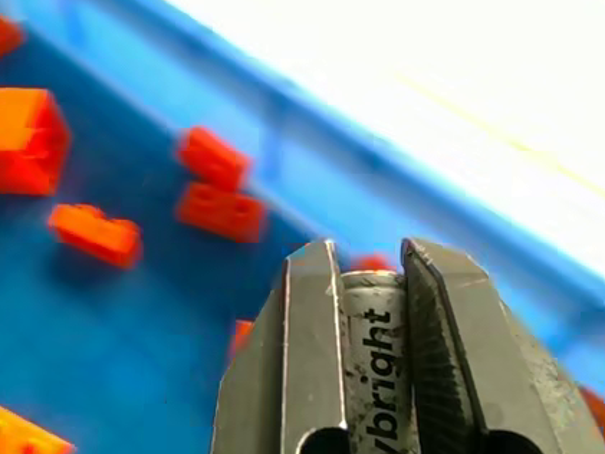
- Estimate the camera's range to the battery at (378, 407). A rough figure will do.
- 3 in
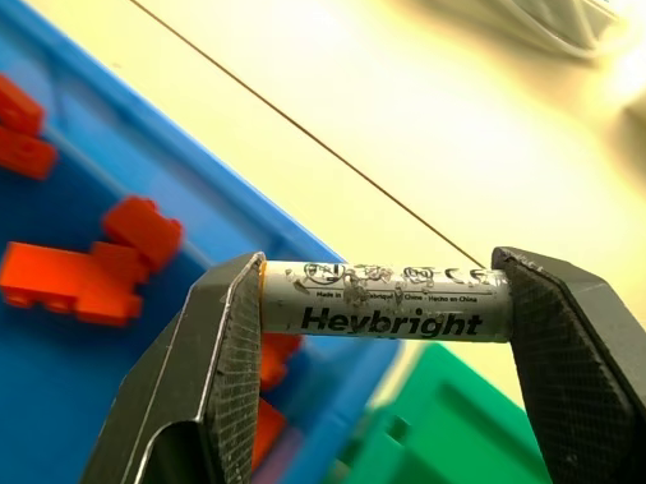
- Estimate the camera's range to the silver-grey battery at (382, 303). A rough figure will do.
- 4 in
